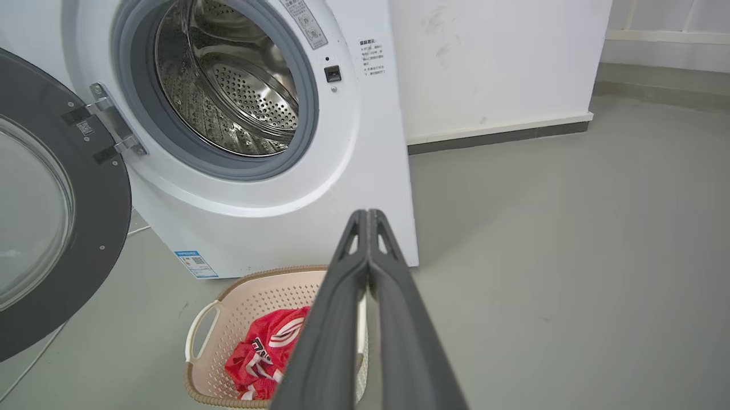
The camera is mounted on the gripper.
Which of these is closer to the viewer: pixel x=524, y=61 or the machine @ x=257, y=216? The machine @ x=257, y=216
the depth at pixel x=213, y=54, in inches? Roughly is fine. 30 in
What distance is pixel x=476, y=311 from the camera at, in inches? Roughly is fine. 23 in
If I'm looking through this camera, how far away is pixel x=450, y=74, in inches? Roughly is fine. 37 in
